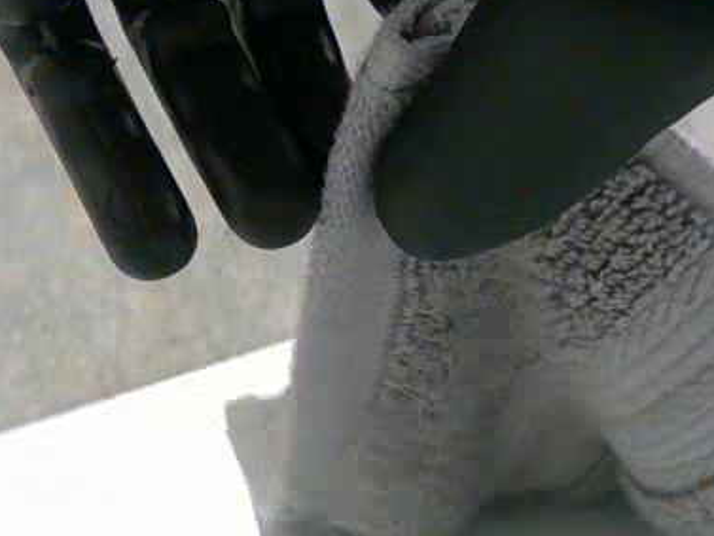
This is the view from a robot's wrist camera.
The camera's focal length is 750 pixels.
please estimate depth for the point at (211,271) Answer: roughly 593 millimeters
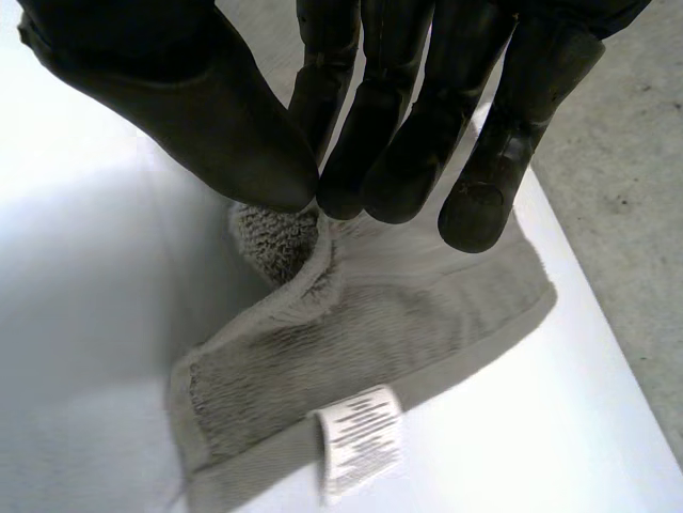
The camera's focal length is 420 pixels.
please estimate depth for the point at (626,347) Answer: roughly 532 millimeters
